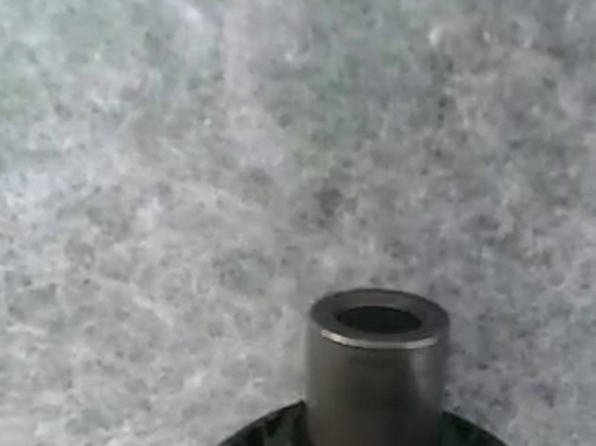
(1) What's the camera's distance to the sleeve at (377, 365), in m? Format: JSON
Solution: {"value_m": 0.102}
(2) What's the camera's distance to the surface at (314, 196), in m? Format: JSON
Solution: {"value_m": 0.120}
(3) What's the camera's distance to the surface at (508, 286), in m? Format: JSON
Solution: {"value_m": 0.118}
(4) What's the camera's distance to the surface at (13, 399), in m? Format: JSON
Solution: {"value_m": 0.135}
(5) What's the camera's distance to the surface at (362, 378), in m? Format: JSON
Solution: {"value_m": 0.103}
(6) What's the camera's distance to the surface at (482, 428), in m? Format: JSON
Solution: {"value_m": 0.123}
